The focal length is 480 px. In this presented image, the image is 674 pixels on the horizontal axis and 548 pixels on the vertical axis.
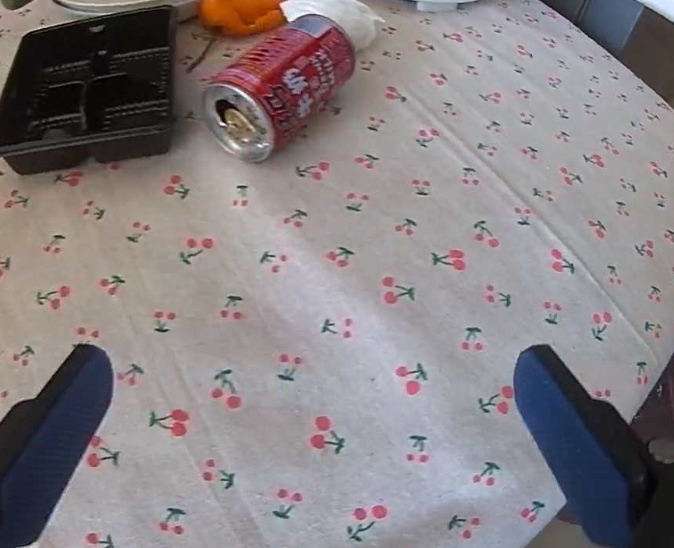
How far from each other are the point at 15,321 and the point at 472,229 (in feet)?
0.79

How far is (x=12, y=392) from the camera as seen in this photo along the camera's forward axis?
18.1 cm

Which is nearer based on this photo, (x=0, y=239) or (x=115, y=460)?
(x=115, y=460)

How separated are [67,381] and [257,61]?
0.19 meters

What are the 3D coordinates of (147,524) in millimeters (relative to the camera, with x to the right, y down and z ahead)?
(-75, 105, 168)

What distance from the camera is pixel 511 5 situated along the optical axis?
396mm

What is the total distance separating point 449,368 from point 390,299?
0.04 metres

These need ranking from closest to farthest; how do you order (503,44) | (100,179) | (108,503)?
(108,503), (100,179), (503,44)

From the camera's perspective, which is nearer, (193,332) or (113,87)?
(193,332)

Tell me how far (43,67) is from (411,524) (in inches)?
13.43

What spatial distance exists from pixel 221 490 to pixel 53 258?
0.14m

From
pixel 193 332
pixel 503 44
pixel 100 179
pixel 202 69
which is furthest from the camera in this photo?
pixel 503 44

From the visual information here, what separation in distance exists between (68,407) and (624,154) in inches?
14.39

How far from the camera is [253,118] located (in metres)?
0.23

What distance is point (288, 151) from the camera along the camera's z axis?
10.22 inches

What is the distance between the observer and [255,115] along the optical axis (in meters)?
0.22

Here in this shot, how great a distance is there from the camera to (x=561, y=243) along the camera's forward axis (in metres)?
0.25

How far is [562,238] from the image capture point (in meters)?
0.25

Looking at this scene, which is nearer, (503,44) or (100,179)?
(100,179)

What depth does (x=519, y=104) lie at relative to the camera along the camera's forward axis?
1.029ft

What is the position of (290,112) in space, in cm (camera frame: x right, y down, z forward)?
(-2.3, -7.9, 22.7)

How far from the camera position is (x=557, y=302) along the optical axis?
23.0 centimetres

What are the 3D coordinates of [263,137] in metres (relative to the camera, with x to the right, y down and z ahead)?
(-0.037, -0.069, 0.232)
